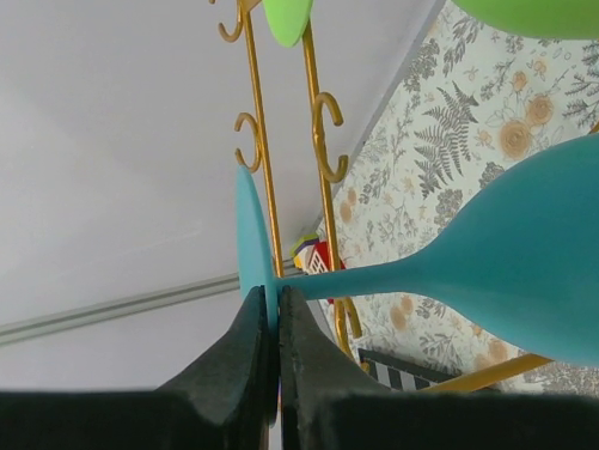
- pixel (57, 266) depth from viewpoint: 32.6 inches.
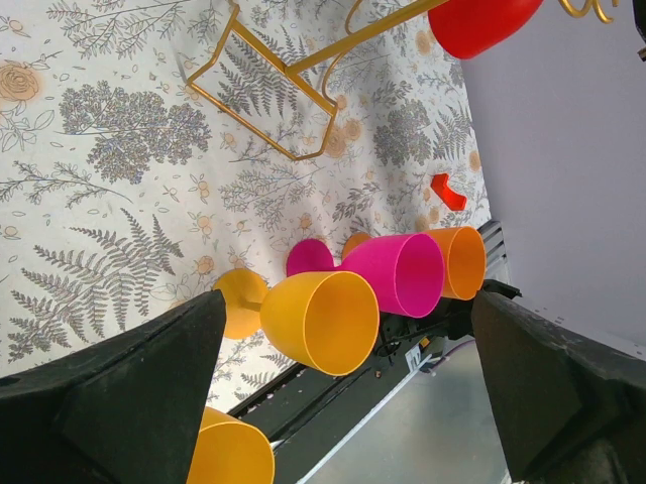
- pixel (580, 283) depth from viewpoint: 31.5 inches.
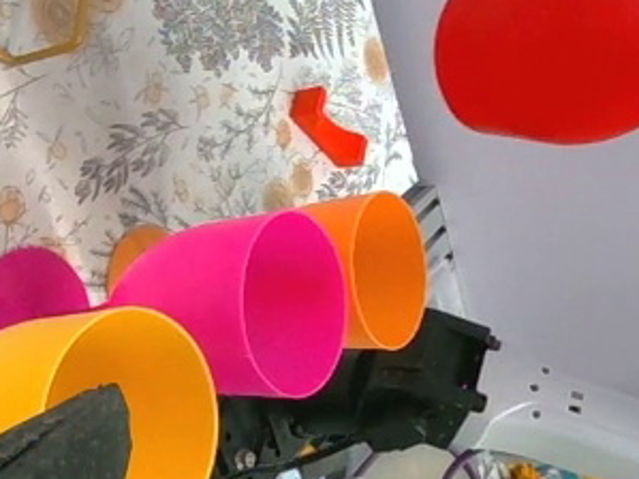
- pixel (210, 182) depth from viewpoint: 24.8 inches.
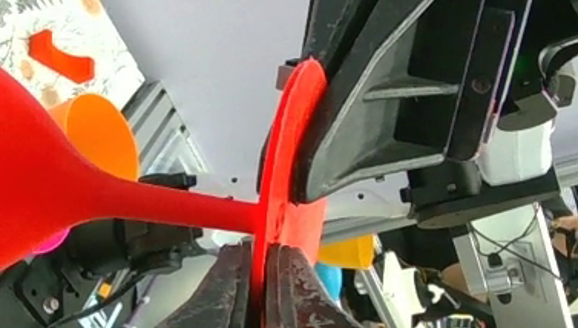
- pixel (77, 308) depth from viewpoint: 25.0 inches.
